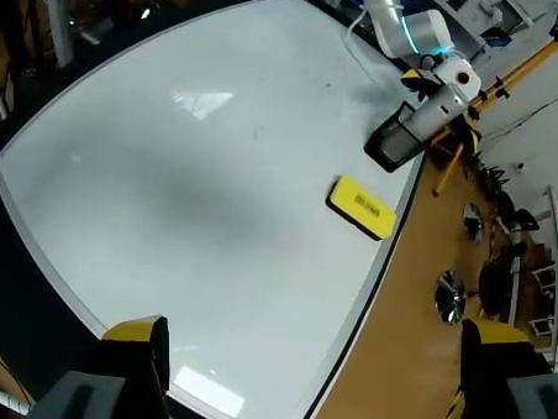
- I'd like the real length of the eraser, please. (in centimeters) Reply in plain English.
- 11.5 cm, roughly.
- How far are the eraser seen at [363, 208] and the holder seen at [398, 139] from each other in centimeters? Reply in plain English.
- About 14.1 cm.
